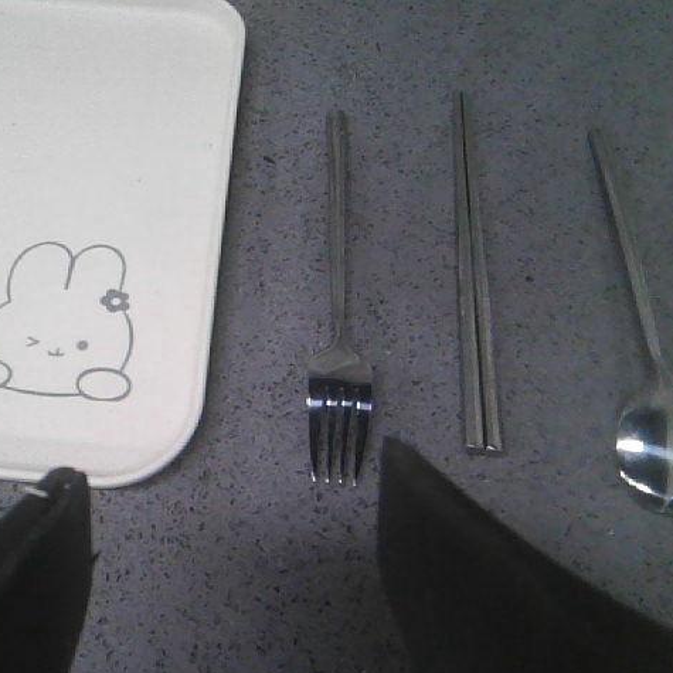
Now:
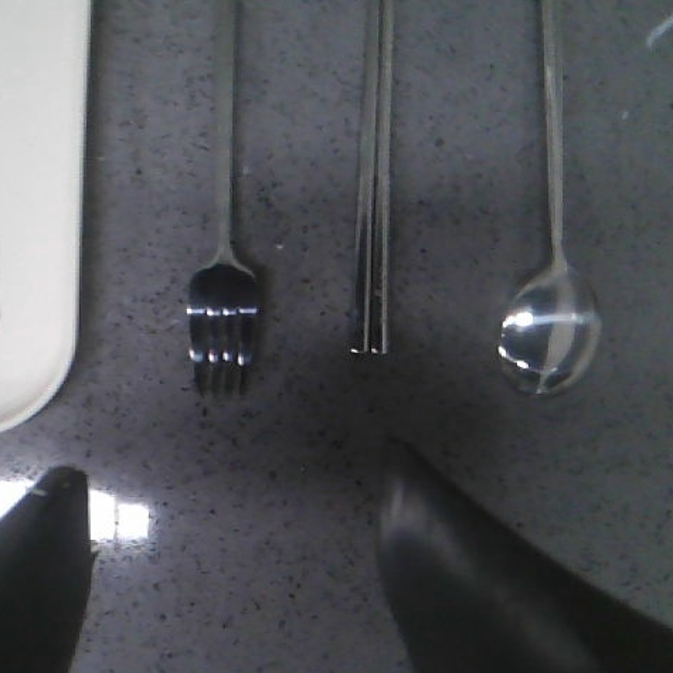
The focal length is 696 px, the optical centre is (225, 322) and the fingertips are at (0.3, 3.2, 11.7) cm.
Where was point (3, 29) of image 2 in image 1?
[159, 177]
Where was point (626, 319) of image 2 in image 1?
out of view
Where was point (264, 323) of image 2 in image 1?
[377, 417]
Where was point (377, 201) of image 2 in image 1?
[479, 315]
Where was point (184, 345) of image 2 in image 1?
[299, 430]
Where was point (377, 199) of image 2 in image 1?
[479, 313]
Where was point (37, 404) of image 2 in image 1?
[156, 464]
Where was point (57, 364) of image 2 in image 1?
[179, 432]
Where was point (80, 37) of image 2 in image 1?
[219, 185]
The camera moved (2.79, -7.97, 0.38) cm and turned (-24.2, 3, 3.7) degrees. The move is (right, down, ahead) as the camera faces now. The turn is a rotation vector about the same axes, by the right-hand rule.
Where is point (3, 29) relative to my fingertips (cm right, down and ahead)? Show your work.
Same point in image 1: (159, 177)
Lens distortion: small
Corrected for the turn = (159, 177) rotated by (24.2, -3, -3.7) degrees = (81, -178)
Shift in y = -178 - 29 = -207 px
Pixels from centre = -178 - 322 = -500 px
Depth = (focal length * move down - pixels from centre * move ahead) / shift = (696 * (-7.97) - (-500) * 0.38) / (-207) = (-5547.12 - (-190)) / (-207) = -5357.12 / (-207) = 25.9 cm
Right of the camera = (x - centre x) * depth / focal length = (3 - 225) * 25.9 / 696 = -8.3 cm
Down from the camera = (y - centre y) * depth / focal length = (29 - 322) * 25.9 / 696 = -10.9 cm
Offset = (right, down, depth) - fingertips = (-8.3, -10.9, 25.9) - (0.3, 3.2, 11.7) = (-8.6, -14.1, 14.2) cm
Between the fingers? no
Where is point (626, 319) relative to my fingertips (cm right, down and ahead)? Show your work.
Same point in image 1: out of view, so can't triangulate
Estimated depth: about 26.1 cm
Right of the camera = (x - centre x) * depth / focal length = (626 - 225) * 26.1 / 696 = 15.0 cm
Down from the camera = (y - centre y) * depth / focal length = (319 - 322) * 26.1 / 696 = -0.1 cm
Offset = (right, down, depth) - fingertips = (15.0, -0.1, 26.1) - (0.3, 3.2, 11.7) = (14.7, -3.3, 14.4) cm
Between the fingers? no
